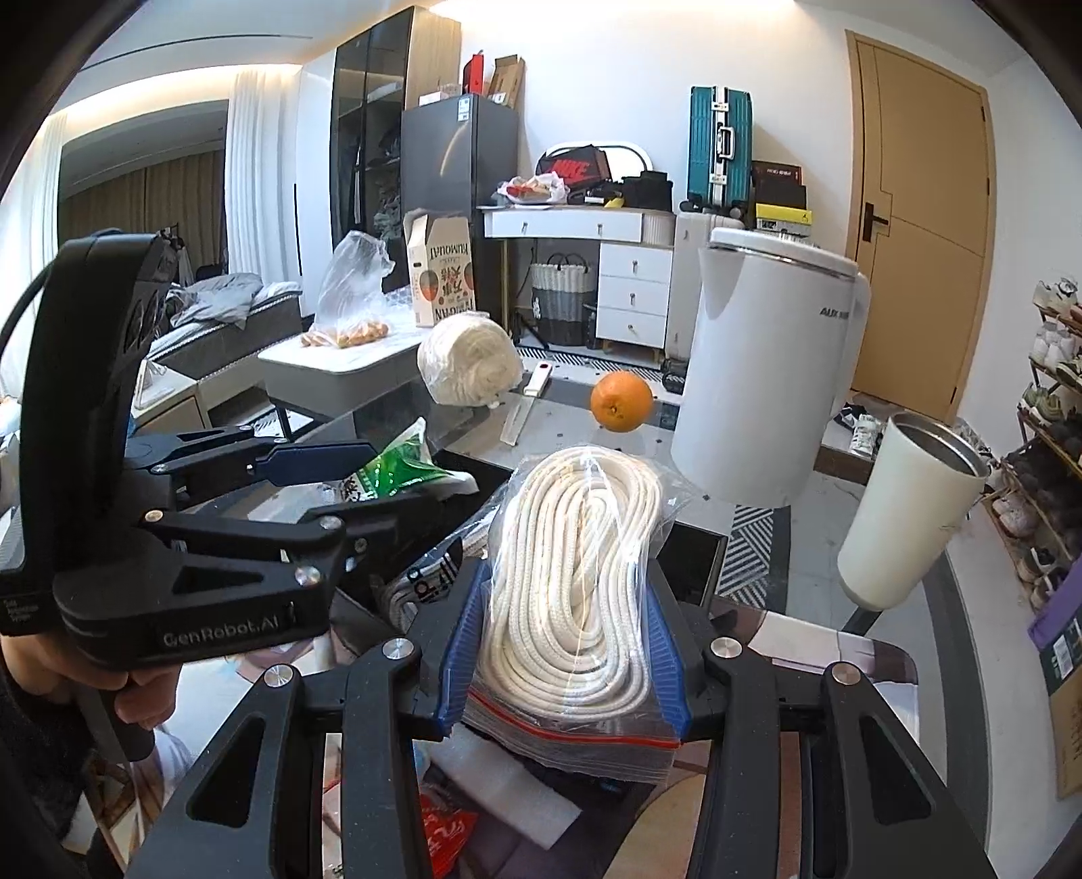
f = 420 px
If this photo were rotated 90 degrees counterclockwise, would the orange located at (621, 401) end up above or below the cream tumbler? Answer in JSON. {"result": "below"}
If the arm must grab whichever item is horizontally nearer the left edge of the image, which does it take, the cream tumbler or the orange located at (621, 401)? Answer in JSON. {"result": "the orange"}
